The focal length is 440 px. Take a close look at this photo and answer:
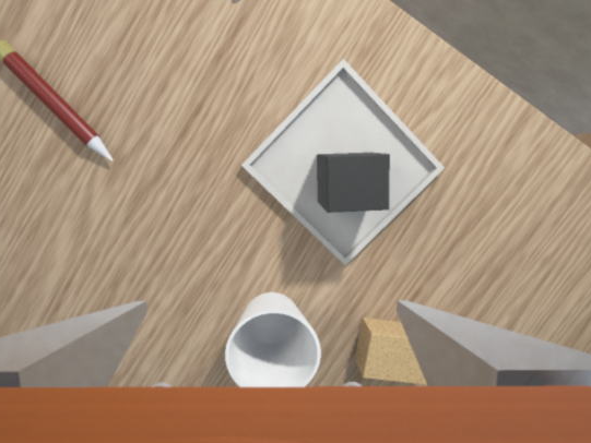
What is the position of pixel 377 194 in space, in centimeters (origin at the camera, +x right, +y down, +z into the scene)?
(7.5, -2.4, 40.9)

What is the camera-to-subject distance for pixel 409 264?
507 millimetres

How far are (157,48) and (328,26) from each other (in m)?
0.174

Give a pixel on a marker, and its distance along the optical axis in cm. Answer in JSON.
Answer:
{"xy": [48, 96], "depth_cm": 43.2}

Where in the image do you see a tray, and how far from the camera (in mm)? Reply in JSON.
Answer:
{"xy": [341, 129], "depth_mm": 472}

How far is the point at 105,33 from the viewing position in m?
0.442

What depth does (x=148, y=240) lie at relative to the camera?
18.91 inches

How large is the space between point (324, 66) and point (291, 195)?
13.9 centimetres

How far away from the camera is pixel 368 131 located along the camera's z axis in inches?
18.67

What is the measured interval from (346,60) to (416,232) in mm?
201

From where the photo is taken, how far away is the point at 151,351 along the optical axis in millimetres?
503

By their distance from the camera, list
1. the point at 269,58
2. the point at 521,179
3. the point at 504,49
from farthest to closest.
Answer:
1. the point at 504,49
2. the point at 521,179
3. the point at 269,58

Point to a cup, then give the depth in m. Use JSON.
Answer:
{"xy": [272, 345], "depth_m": 0.504}

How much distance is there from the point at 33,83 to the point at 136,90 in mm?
95

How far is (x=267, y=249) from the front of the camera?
1.613 ft

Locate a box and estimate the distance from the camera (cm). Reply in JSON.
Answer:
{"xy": [387, 352], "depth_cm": 47.5}

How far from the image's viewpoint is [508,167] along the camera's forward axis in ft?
1.625

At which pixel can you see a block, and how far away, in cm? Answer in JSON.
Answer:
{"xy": [353, 181], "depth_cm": 40.5}

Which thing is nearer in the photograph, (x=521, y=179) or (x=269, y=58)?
(x=269, y=58)

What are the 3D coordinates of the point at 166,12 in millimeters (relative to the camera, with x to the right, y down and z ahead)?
(-128, -208, 442)

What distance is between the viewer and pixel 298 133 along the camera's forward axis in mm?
469
